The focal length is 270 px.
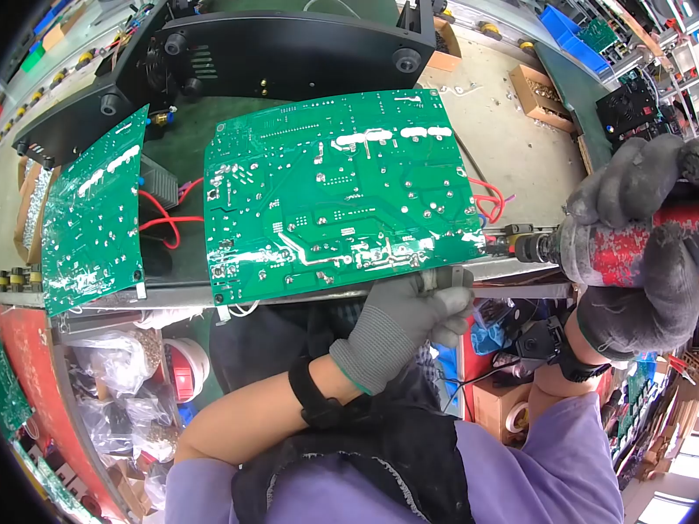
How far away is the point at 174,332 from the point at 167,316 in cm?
50.5

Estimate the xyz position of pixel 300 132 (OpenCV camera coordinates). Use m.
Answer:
(-0.044, -0.111, 0.209)

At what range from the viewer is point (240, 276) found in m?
0.199

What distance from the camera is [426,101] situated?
21.3 centimetres

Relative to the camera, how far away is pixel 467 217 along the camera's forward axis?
20.4 cm

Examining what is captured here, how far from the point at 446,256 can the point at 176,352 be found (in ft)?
3.177

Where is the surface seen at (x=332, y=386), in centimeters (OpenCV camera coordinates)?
(-1.5, 9.9, 19.6)

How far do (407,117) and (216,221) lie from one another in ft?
0.619

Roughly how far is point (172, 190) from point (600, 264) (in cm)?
33.5

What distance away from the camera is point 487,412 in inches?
27.71

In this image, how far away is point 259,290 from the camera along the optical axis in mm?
199

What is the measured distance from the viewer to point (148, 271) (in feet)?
0.764

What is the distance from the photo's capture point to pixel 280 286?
198mm

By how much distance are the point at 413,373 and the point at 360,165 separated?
0.968ft

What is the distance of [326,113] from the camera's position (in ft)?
0.693

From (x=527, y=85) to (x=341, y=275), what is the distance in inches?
24.62

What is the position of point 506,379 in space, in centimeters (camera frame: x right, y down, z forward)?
(45.9, 35.3, 63.8)

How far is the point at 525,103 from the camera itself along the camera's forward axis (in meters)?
0.441
